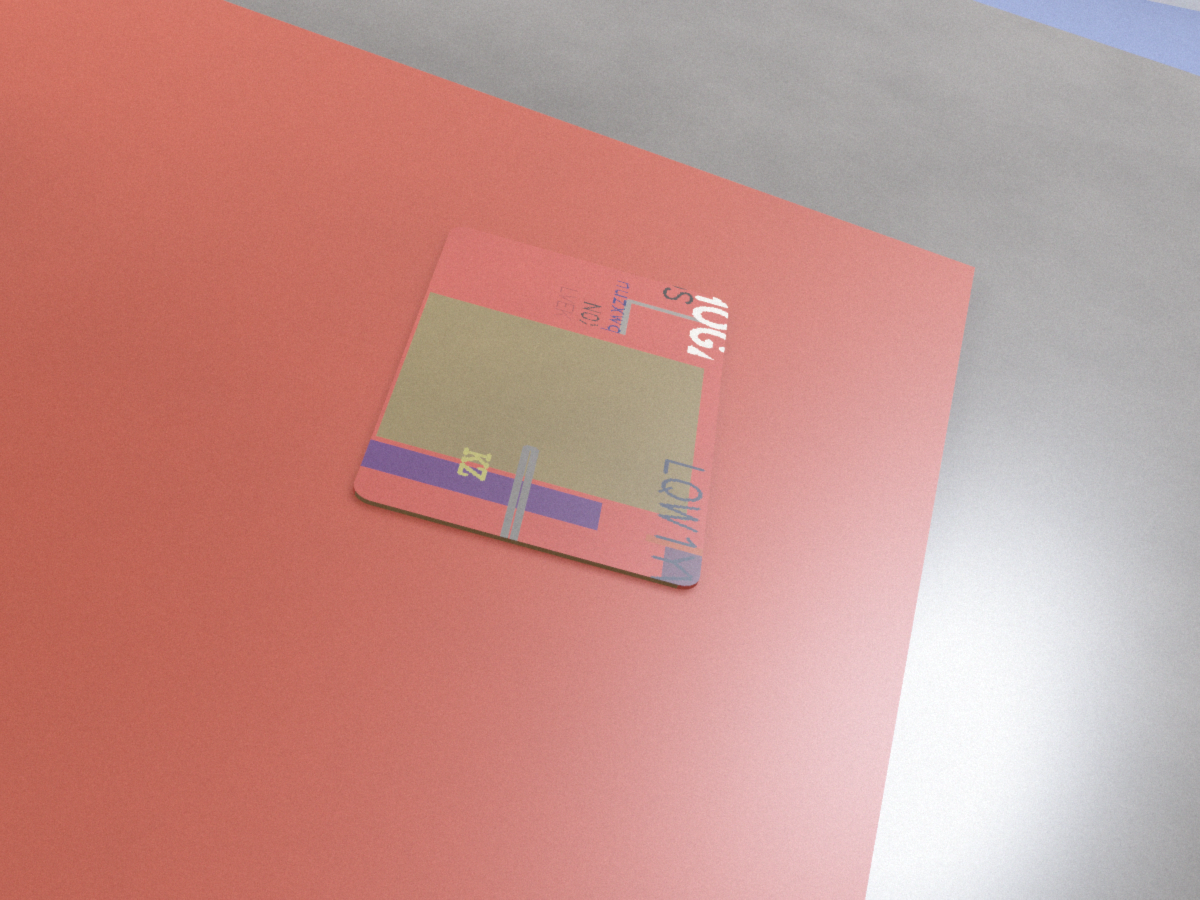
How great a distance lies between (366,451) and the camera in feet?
0.911

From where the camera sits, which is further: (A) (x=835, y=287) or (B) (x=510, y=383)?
(A) (x=835, y=287)

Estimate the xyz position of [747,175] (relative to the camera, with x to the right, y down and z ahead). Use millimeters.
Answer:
(32, -60, 393)

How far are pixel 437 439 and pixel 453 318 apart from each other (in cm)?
3.5

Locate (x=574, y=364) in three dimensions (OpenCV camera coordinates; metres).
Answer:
(-0.004, -0.015, 0.311)

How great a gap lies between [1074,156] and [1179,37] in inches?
124.43

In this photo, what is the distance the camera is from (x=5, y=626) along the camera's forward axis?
23.2 centimetres

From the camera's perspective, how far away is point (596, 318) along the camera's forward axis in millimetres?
325

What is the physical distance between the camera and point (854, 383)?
331mm

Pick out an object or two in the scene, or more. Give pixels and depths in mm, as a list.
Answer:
- card (555, 409): 299 mm

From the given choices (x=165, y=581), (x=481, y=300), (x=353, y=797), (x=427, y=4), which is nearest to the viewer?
(x=353, y=797)

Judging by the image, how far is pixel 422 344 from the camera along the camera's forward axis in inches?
11.98

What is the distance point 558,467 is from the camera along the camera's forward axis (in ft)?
0.940

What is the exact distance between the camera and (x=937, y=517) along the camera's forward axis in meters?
0.308

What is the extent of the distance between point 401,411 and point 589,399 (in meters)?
0.034

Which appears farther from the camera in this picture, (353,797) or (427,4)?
(427,4)

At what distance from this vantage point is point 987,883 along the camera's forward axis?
0.243 meters

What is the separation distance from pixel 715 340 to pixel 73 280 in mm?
112
